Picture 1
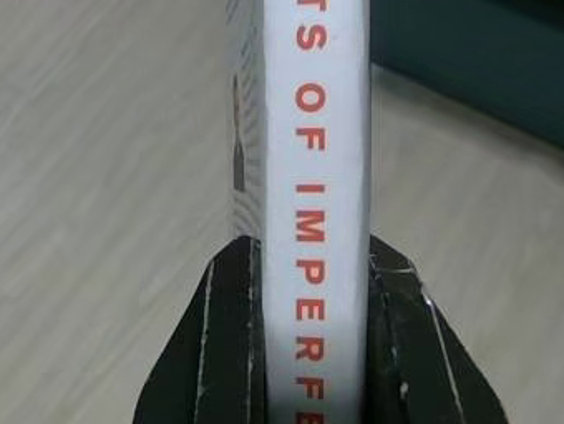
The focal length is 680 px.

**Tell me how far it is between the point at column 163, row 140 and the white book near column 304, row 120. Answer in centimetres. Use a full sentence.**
Measured in 3D, the distance from the point at column 163, row 140 to the white book near column 304, row 120 is 81.4 cm.

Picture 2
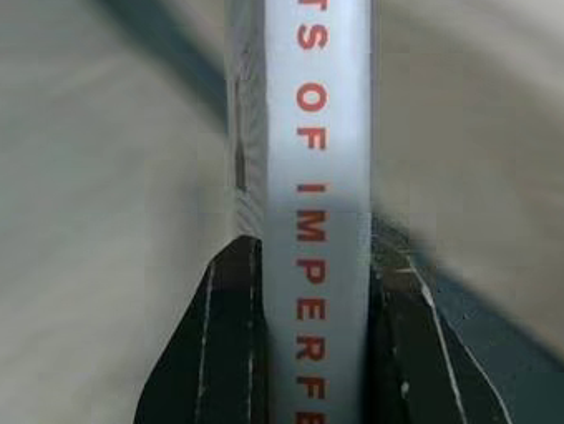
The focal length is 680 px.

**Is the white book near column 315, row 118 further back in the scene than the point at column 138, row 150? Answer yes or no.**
no

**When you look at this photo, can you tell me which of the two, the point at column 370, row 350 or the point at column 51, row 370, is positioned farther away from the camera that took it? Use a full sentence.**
Of the point at column 370, row 350 and the point at column 51, row 370, the more distant from the viewpoint is the point at column 51, row 370.

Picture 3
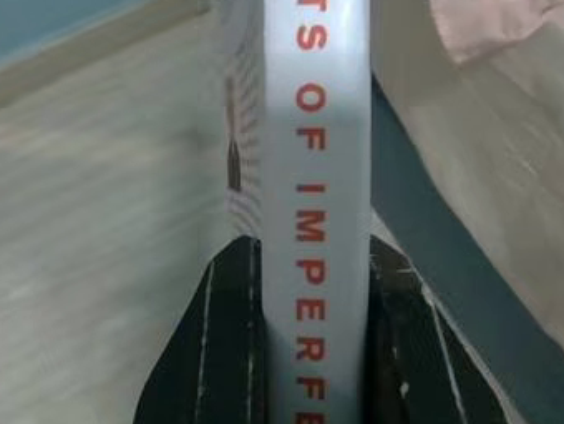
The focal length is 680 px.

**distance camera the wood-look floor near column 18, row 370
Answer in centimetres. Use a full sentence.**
The distance from the camera to the wood-look floor near column 18, row 370 is 79.7 cm.

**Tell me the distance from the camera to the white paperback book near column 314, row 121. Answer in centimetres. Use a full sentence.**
The white paperback book near column 314, row 121 appears at a camera distance of 7.2 cm.

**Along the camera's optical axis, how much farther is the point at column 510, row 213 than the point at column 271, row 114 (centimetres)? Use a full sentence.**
The depth offset of the point at column 510, row 213 relative to the point at column 271, row 114 is 46.3 cm.

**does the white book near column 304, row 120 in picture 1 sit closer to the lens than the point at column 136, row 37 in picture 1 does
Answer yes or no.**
yes

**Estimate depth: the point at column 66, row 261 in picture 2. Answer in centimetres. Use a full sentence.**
Looking through the camera, the point at column 66, row 261 in picture 2 is about 83.6 cm away.

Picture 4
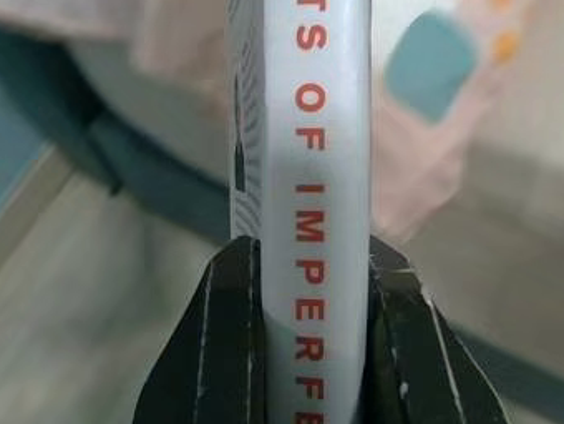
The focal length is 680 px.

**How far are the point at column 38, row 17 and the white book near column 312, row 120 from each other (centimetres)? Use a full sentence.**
Measured point to point, the point at column 38, row 17 and the white book near column 312, row 120 are 41.9 cm apart.

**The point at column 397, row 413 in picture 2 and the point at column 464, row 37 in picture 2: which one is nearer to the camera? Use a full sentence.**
Between the point at column 397, row 413 in picture 2 and the point at column 464, row 37 in picture 2, the one closer to the camera is the point at column 397, row 413 in picture 2.

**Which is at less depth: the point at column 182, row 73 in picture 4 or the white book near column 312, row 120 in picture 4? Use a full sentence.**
For the point at column 182, row 73 in picture 4 versus the white book near column 312, row 120 in picture 4, closer to the camera is the white book near column 312, row 120 in picture 4.

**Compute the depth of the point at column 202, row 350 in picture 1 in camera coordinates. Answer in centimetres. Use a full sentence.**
The estimated depth of the point at column 202, row 350 in picture 1 from the camera is 7.3 cm.

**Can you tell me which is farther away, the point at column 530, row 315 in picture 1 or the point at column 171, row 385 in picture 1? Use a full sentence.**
Of the point at column 530, row 315 in picture 1 and the point at column 171, row 385 in picture 1, the one sitting further away is the point at column 530, row 315 in picture 1.

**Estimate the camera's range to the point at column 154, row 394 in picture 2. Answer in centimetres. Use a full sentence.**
The point at column 154, row 394 in picture 2 sits 6.8 cm from the camera.

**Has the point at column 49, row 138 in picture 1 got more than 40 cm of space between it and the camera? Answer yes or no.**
yes

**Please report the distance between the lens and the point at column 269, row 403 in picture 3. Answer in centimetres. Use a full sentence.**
The photo places the point at column 269, row 403 in picture 3 at a depth of 7.6 cm.

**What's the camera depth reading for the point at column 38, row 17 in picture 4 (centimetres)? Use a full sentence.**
The depth of the point at column 38, row 17 in picture 4 is 44.0 cm.

